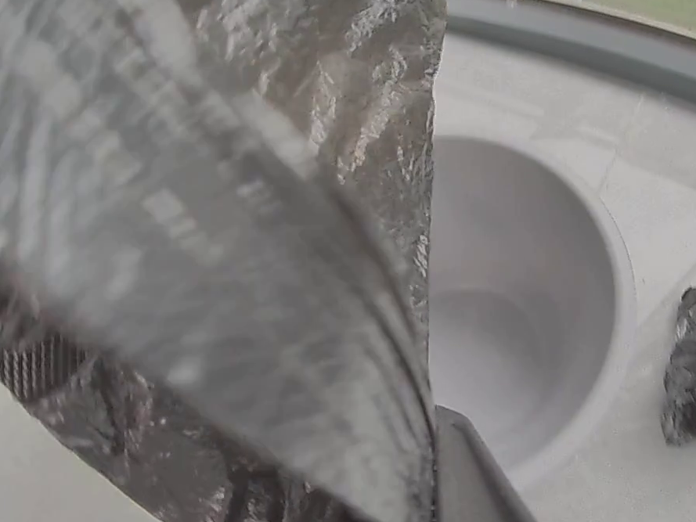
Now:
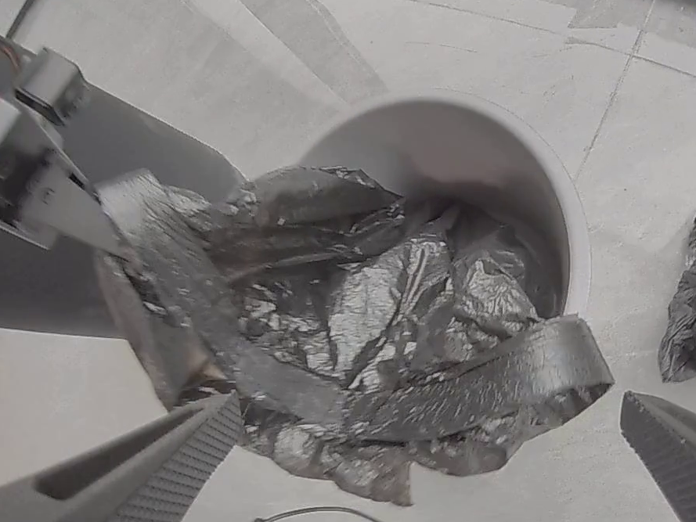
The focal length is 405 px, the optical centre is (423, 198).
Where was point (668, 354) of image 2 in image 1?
[671, 417]
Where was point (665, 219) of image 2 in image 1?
[651, 295]
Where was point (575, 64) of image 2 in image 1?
[567, 148]
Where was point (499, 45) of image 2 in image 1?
[496, 125]
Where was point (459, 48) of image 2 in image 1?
[457, 123]
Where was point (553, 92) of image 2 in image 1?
hidden
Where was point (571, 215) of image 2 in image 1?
[614, 245]
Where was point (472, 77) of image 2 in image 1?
hidden
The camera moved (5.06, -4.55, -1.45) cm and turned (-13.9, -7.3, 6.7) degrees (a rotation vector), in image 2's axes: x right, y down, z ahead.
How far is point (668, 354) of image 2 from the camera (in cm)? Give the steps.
Match in image 1: (671, 417)
Lens distortion: too large to triangulate
Estimated depth ~ 29.5 cm
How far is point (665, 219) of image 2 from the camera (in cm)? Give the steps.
Match in image 1: (651, 295)
Lens distortion: too large to triangulate
Estimated depth ~ 39.5 cm
